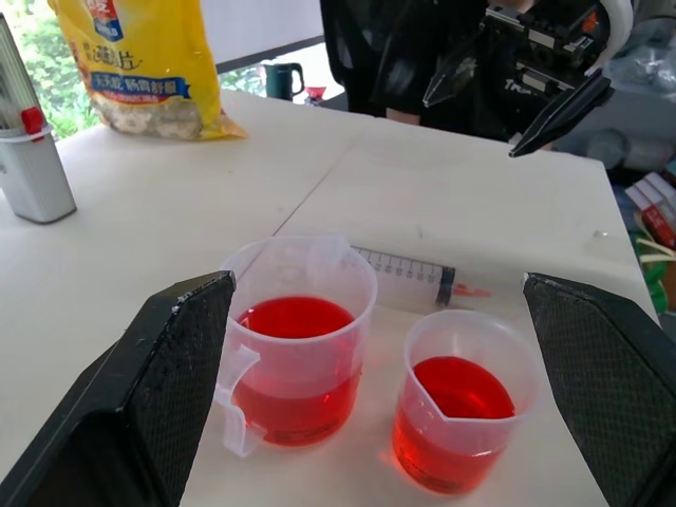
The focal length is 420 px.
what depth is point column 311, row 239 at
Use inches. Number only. 10.9
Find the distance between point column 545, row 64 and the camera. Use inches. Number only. 10.2
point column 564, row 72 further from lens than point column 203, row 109 no
